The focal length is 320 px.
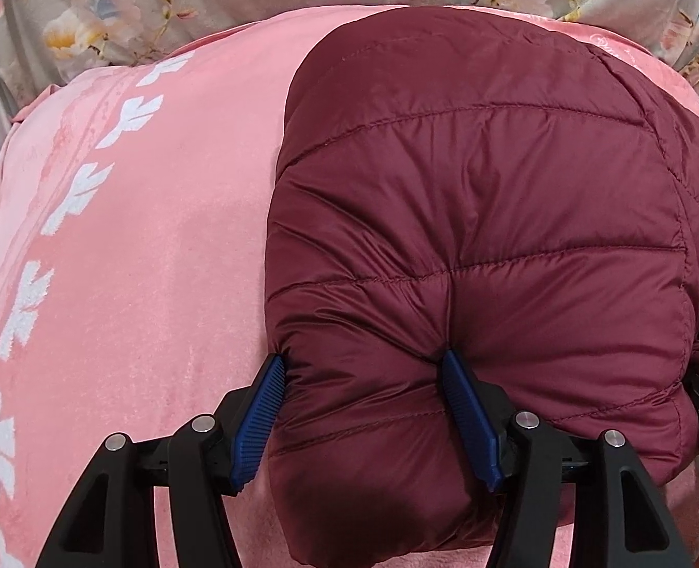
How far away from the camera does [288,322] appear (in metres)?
0.120

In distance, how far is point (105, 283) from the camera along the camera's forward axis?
0.195 metres

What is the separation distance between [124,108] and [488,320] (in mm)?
553

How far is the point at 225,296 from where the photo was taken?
178 mm

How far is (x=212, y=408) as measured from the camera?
0.474 feet

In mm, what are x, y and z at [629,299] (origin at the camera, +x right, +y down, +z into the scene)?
(103, 6, 85)

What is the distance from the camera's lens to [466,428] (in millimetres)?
86

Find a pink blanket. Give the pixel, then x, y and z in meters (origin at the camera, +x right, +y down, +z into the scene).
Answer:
(144, 243), at (-0.159, -0.031, 0.211)

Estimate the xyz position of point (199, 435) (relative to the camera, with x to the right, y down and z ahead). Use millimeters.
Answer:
(-39, 39, 69)

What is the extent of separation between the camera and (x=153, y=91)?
36.3 centimetres

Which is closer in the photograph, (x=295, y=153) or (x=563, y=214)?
(x=563, y=214)

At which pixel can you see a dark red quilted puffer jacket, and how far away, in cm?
(491, 222), 10.3 cm

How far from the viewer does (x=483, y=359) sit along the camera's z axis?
0.106 metres

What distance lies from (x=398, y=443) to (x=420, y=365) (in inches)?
1.14

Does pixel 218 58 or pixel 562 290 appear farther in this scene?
pixel 218 58

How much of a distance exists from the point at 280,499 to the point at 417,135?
5.85 inches

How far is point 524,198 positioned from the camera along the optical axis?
0.099m

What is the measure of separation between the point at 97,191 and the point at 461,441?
39.8 cm

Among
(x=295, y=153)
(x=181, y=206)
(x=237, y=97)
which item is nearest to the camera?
(x=295, y=153)
